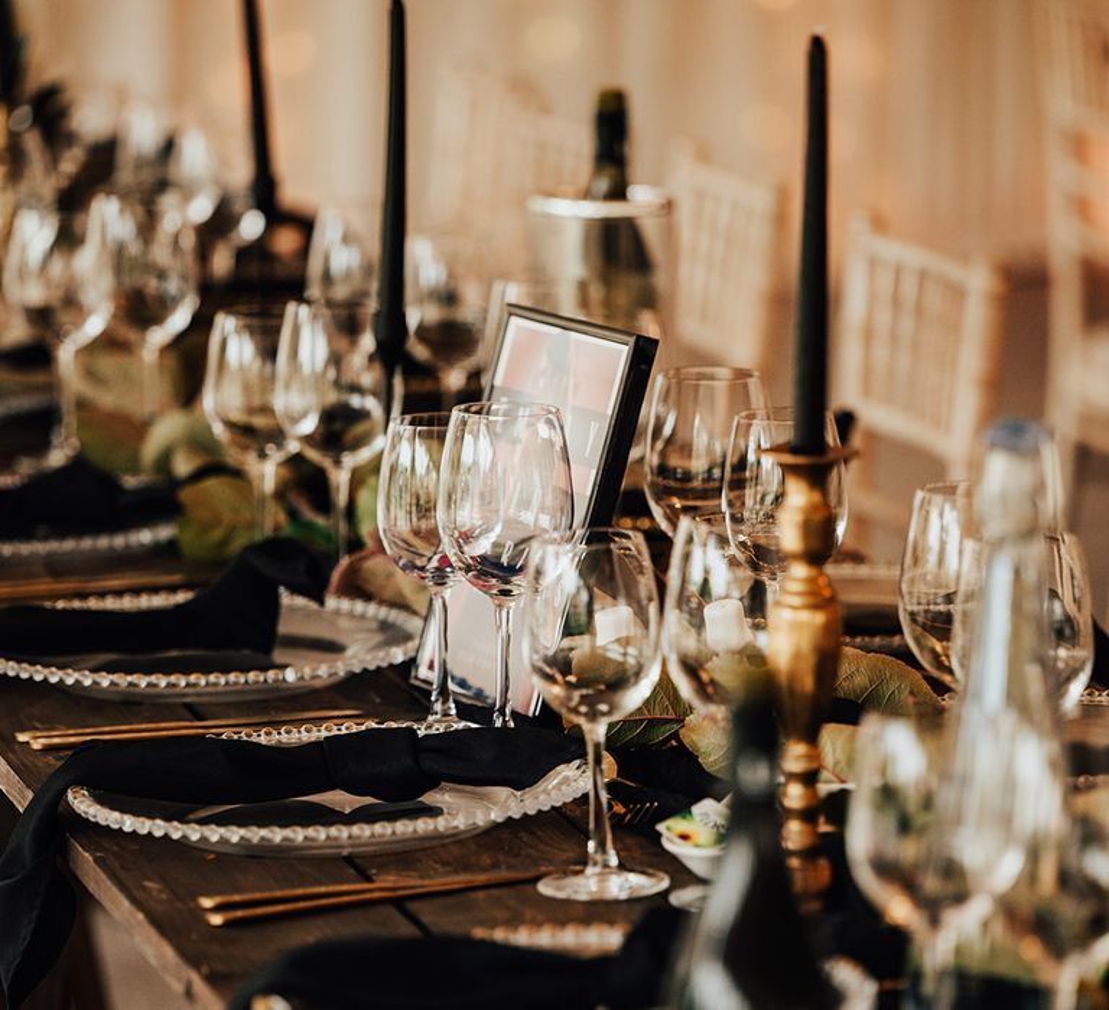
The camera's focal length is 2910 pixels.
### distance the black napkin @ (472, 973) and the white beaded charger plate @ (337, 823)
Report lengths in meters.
0.26 m

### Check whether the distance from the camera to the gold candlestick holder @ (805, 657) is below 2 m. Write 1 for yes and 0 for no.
1

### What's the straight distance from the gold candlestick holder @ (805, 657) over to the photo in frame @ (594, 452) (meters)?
0.37 m

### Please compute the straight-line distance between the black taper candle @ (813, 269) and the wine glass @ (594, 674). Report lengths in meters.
0.26 m

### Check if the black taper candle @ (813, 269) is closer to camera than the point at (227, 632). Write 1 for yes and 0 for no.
1

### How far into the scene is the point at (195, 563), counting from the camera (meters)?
2.46 m

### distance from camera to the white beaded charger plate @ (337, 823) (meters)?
1.77 m

